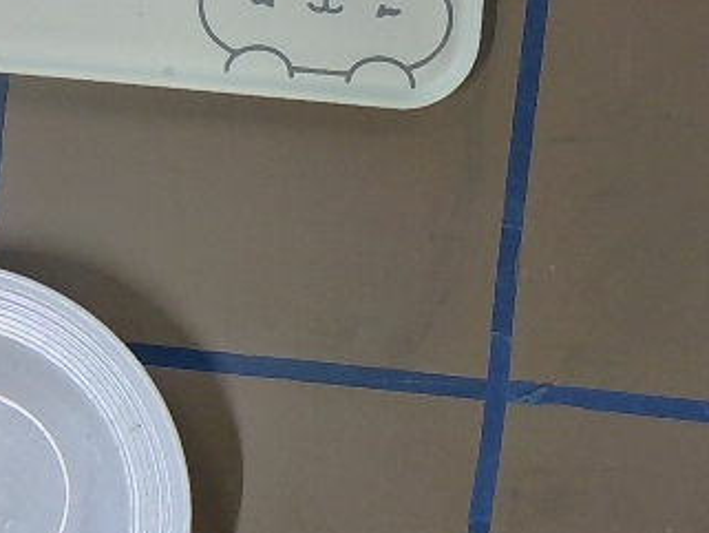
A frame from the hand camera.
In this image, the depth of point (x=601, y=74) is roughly 468 mm.
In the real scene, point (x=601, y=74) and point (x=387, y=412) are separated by 188 mm, point to point.
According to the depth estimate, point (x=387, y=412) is 485 mm from the camera.
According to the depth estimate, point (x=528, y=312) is 478 mm from the camera.
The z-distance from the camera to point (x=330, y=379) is 485 mm.
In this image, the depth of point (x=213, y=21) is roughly 472 mm.
